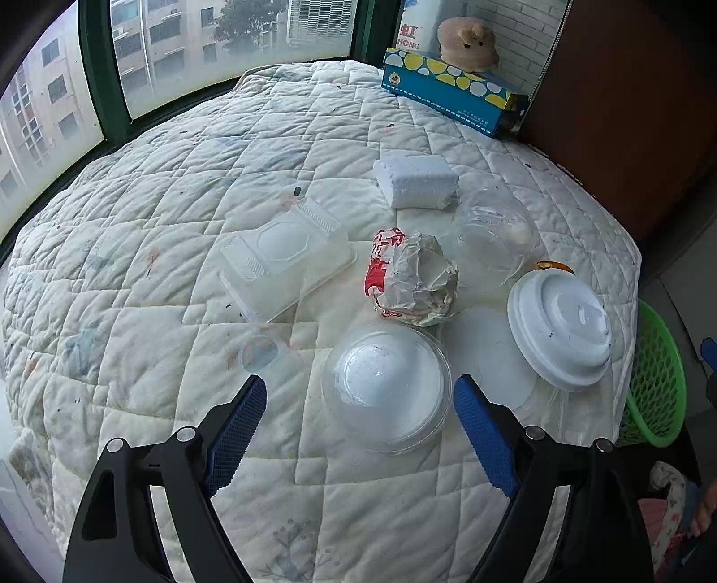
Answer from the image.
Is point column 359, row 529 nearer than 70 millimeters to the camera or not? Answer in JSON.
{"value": false}
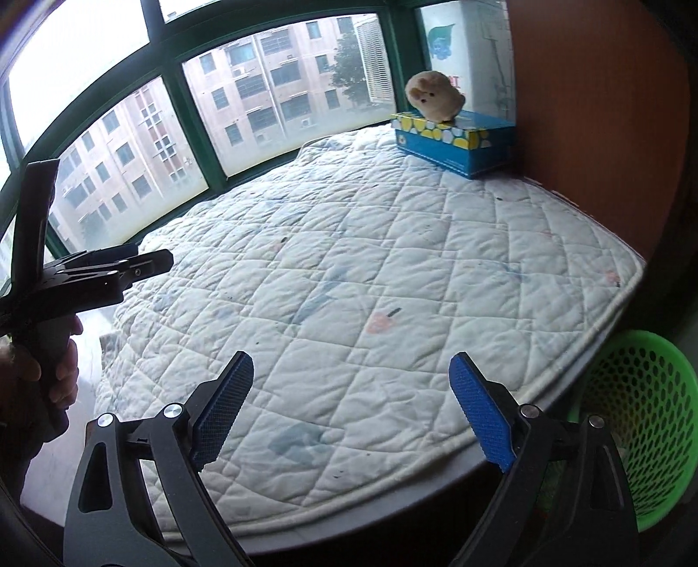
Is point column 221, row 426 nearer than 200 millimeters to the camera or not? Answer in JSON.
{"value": true}
